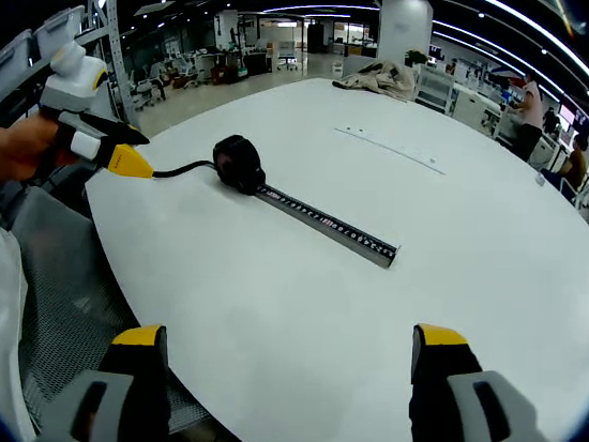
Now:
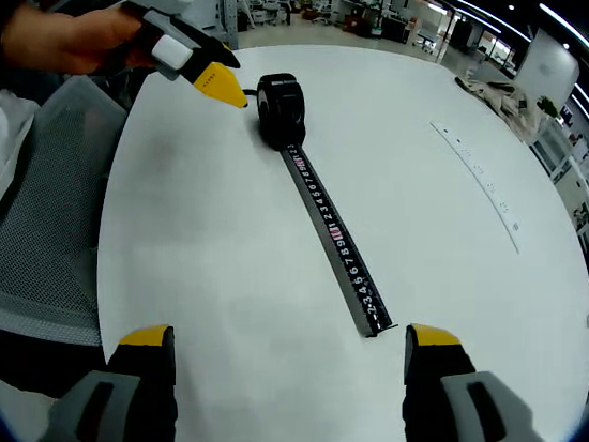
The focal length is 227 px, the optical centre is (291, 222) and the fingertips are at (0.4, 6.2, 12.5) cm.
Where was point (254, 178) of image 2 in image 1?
[243, 219]
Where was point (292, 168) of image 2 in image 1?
[270, 201]
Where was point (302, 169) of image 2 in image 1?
[278, 198]
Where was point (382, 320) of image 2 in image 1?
[391, 250]
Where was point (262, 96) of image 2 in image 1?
[224, 158]
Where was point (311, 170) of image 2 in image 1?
[284, 195]
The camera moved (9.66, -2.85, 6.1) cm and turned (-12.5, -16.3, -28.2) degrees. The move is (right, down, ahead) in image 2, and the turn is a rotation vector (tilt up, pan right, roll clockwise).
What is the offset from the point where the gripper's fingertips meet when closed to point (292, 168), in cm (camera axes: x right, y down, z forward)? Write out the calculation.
Same point in image 1: (270, 201)
Lens distortion: small
Without the rotation = (270, 201) rotated by (12.5, 16.3, 28.2) degrees = (359, 158)
Shift in x = 359 − 292 = 67 px
Pixels from centre = 359 − 291 = 68 px
Depth = (focal length × move right − pixels from centre × move ahead) / shift = (227 × 9.66 − 68 × 6.1) / 67 = (2192.82 − 414.8) / 67 = 1778.02 / 67 = 26.5 cm
Right of the camera = (x − centre x) × depth / focal length = (292 − 291) × 26.5 / 227 = 0.1 cm
Down from the camera = (y − centre y) × depth / focal length = (168 − 222) × 26.5 / 227 = -6.3 cm
From the fingertips = (right, down, depth) − fingertips = (0.1, -6.3, 26.5) − (0.4, 6.2, 12.5) = (-0.3, -12.5, 14.0) cm
Between the fingers? no
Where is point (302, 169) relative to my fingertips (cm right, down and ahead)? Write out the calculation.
Same point in image 1: (278, 198)
Lens distortion: small
Without the rotation = (278, 198) rotated by (12.5, 16.3, 28.2) degrees = (369, 159)
Shift in x = 369 − 302 = 67 px
Pixels from centre = 369 − 291 = 78 px
Depth = (focal length × move right − pixels from centre × move ahead) / shift = (227 × 9.66 − 78 × 6.1) / 67 = (2192.82 − 475.8) / 67 = 1717.02 / 67 = 25.6 cm
Right of the camera ≈ 1.3 cm
Down from the camera ≈ -6.1 cm
From the fingertips = (right, down, depth) − fingertips = (1.3, -6.1, 25.6) − (0.4, 6.2, 12.5) = (0.9, -12.3, 13.1) cm
Between the fingers? no
